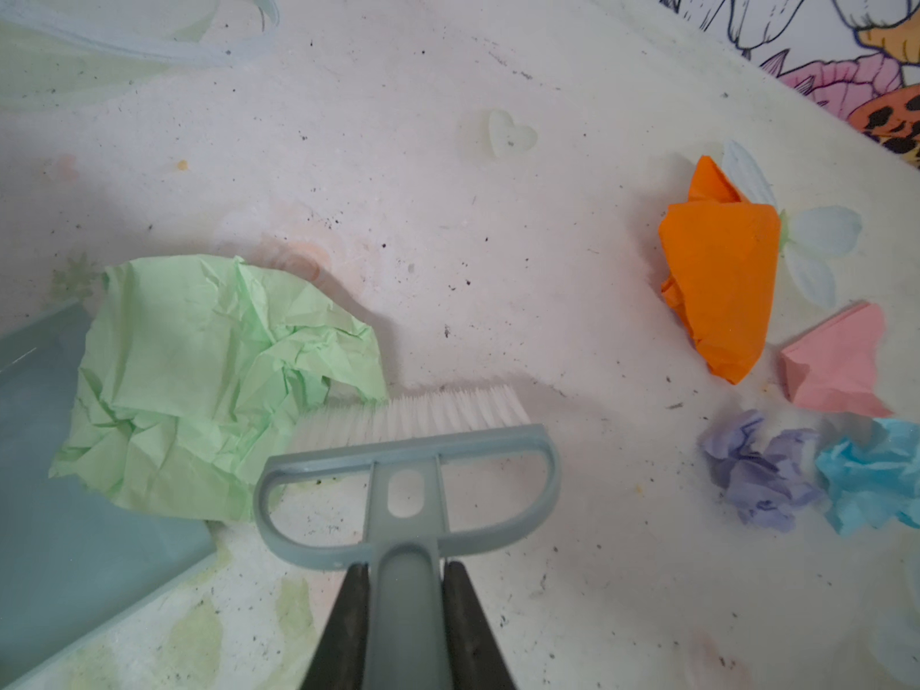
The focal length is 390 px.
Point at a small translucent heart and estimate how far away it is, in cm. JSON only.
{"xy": [511, 140], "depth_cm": 24.5}
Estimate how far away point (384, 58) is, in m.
0.248
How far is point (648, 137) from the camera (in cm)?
25.8
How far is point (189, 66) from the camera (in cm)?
23.1
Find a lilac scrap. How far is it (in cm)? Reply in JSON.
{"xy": [755, 466], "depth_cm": 19.3}
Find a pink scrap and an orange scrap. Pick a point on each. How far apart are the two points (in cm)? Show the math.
Pink scrap: at (833, 364), depth ~ 22.7 cm
Orange scrap: at (714, 269), depth ~ 20.4 cm
Offset in the image plane ~ 10.0 cm
Depth offset = 22.7 - 20.4 = 2.3 cm
Straight-line distance = sqrt(offset in the image plane**2 + depth offset**2) = sqrt(10.0**2 + 2.3**2) = 10.3 cm
